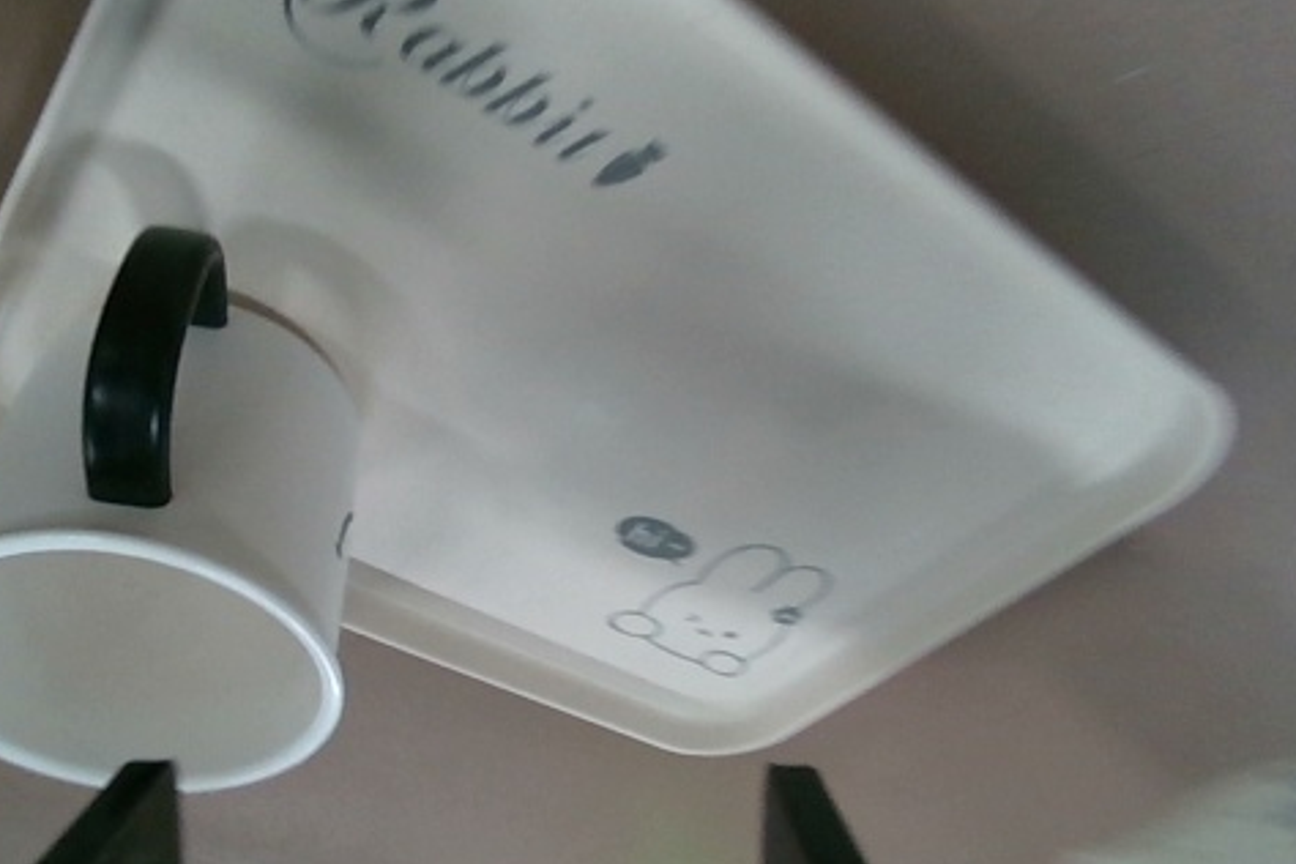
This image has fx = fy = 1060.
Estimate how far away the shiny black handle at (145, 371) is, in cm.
21.3
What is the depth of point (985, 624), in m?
0.366
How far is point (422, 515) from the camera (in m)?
0.321
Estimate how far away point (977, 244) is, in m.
0.257
